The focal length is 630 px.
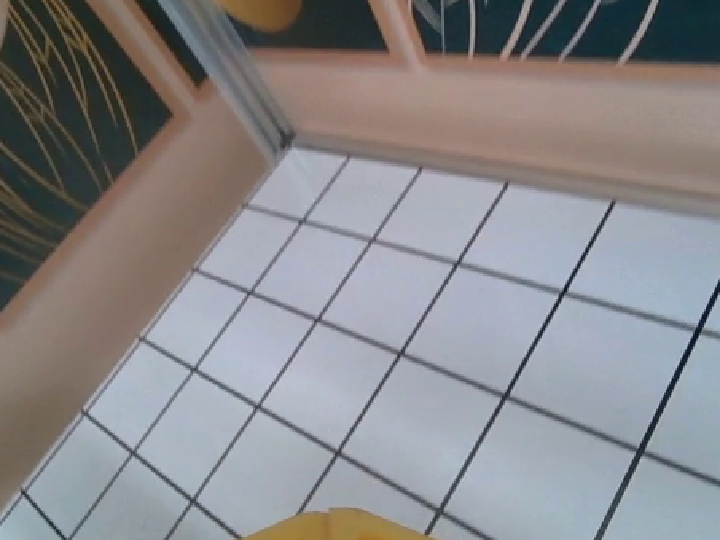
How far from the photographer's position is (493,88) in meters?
0.581

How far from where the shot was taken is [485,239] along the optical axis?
58.3 centimetres

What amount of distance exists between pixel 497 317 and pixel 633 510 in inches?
7.10

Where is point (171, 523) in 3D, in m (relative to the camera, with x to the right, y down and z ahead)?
(-0.165, 0.222, 0.527)

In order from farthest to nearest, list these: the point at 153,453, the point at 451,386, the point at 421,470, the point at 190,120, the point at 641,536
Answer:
the point at 190,120
the point at 153,453
the point at 451,386
the point at 421,470
the point at 641,536

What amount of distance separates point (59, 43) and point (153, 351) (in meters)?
0.327

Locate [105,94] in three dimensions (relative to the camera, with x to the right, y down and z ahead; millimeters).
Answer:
(-274, -189, 671)

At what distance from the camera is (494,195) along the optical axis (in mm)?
611

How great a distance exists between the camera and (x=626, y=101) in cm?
51.2

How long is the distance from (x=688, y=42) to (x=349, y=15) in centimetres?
29.5

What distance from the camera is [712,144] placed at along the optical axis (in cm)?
49.8

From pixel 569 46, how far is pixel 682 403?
0.275 meters

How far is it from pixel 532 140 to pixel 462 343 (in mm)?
211

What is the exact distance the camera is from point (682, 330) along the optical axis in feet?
1.516

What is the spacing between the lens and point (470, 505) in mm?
441

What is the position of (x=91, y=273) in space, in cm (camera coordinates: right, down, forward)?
(-30.6, 0.3, 69.9)

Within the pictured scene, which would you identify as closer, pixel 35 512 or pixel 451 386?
pixel 451 386

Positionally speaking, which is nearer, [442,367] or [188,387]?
[442,367]

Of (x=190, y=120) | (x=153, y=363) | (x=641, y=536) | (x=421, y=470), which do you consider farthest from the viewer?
(x=190, y=120)

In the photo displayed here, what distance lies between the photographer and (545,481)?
0.432 m

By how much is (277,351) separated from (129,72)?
352 millimetres

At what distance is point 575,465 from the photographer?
0.432 m

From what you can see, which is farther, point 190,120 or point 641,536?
point 190,120
